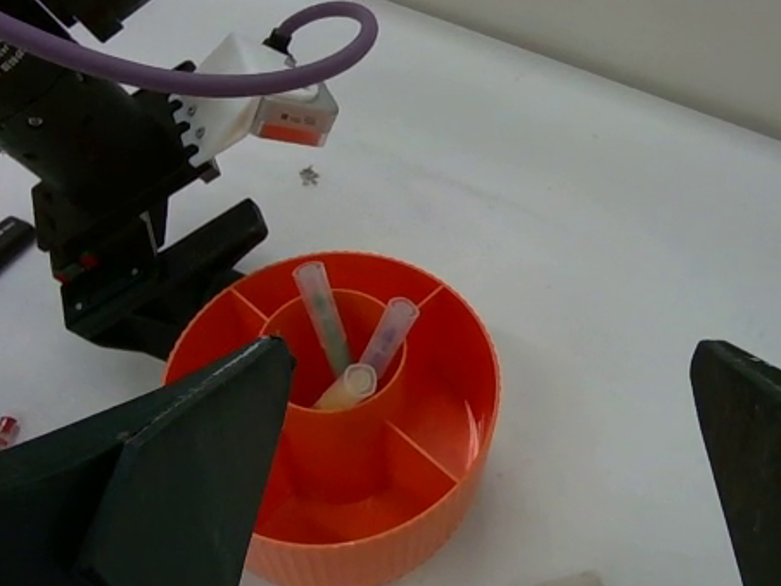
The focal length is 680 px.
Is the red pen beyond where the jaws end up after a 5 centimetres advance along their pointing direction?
yes
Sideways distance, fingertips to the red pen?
25.6 centimetres left
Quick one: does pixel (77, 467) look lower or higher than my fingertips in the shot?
lower
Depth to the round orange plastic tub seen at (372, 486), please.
32.6 centimetres
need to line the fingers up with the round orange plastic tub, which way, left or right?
left
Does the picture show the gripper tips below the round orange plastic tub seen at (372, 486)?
no
